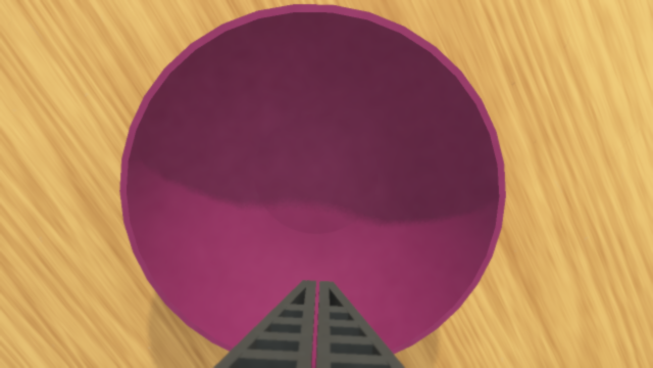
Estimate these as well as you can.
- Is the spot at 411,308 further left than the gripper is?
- nope
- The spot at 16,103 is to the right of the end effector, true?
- nope
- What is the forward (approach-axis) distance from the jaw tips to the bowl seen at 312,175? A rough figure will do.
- The bowl seen at 312,175 is 14 cm ahead.
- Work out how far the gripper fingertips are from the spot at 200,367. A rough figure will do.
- The gap is 22 cm.
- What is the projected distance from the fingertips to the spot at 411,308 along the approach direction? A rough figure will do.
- Approx. 10 cm.
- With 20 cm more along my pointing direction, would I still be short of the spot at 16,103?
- nope
